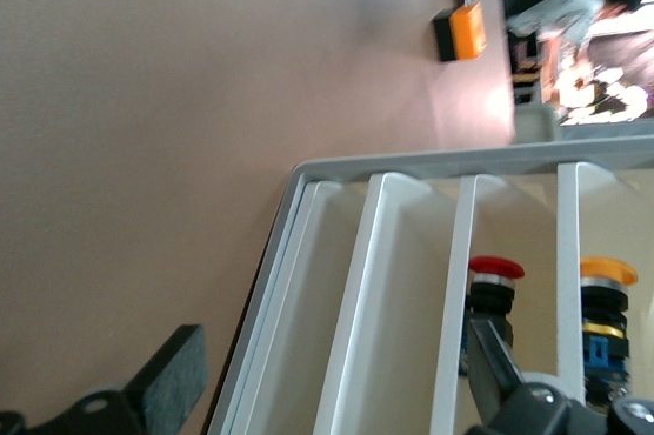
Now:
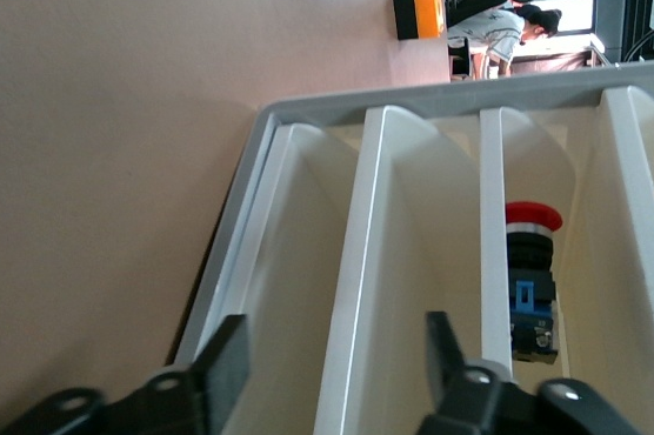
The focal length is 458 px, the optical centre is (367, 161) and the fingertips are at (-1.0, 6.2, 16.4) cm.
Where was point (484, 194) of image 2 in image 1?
[452, 253]
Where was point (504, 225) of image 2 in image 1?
[465, 279]
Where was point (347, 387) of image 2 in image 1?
[339, 399]
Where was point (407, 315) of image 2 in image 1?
[410, 332]
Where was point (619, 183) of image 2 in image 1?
[555, 250]
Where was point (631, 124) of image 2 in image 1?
[572, 198]
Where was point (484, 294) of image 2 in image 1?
[442, 336]
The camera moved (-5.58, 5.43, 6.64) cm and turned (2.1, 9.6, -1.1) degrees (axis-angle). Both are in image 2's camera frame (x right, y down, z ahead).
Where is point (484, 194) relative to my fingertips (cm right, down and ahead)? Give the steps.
Same point in image 1: (452, 253)
Lens distortion: small
Corrected for the turn = (452, 253) rotated by (-2.1, -9.6, 1.1) degrees = (373, 270)
Parallax in x = 373 - 484 = -111 px
Pixels from centre = 373 - 367 = 6 px
Depth = (focal length * move right - pixels from centre * move ahead) / parallax = (458 * (-5.58) - 6 * 6.64) / (-111) = (-2555.64 - 39.84) / (-111) = -2595.48 / (-111) = 23.4 cm
Right of the camera = (x - centre x) * depth / focal length = (484 - 367) * 23.4 / 458 = 6.0 cm
Down from the camera = (y - centre y) * depth / focal length = (194 - 161) * 23.4 / 458 = 1.7 cm
From the fingertips = (right, down, depth) - fingertips = (6.0, 1.7, 23.4) - (-1.0, 6.2, 16.4) = (7.0, -4.5, 7.0) cm
If I closed now, would that point be between the fingertips? no
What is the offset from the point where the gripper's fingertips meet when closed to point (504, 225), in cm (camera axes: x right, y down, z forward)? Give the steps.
Same point in image 1: (465, 279)
Lens distortion: small
Corrected for the turn = (465, 279) rotated by (-2.1, -9.6, 1.1) degrees = (385, 296)
Parallax in x = 385 - 504 = -119 px
Pixels from centre = 385 - 367 = 18 px
Depth = (focal length * move right - pixels from centre * move ahead) / parallax = (458 * (-5.58) - 18 * 6.64) / (-119) = (-2555.64 - 119.52) / (-119) = -2675.16 / (-119) = 22.5 cm
Right of the camera = (x - centre x) * depth / focal length = (504 - 367) * 22.5 / 458 = 6.7 cm
Down from the camera = (y - centre y) * depth / focal length = (225 - 161) * 22.5 / 458 = 3.1 cm
From the fingertips = (right, down, depth) - fingertips = (6.7, 3.1, 22.5) - (-1.0, 6.2, 16.4) = (7.7, -3.1, 6.1) cm
If I closed now, would that point be between the fingertips? no
